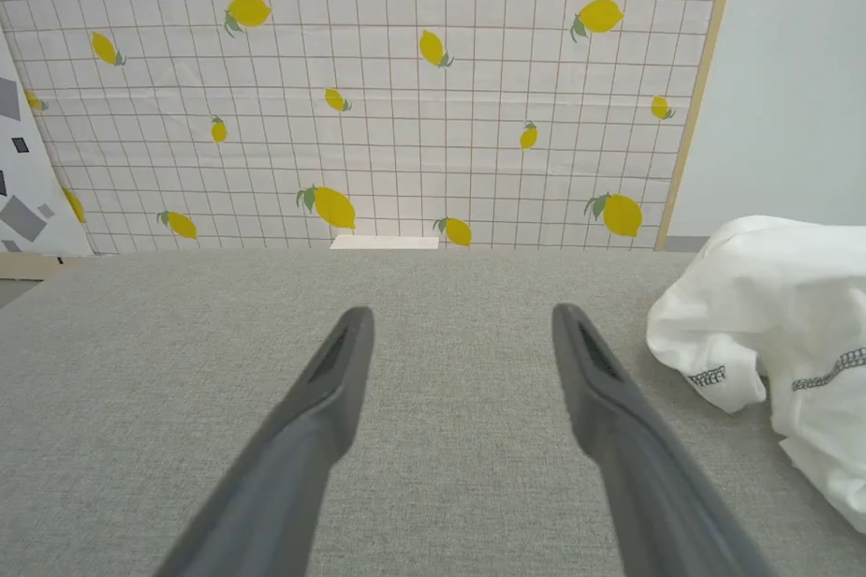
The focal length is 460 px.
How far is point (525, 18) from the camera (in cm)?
76.7
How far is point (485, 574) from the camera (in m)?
0.18
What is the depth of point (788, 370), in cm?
23.5
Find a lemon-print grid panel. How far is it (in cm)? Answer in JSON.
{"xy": [374, 108], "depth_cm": 85.4}
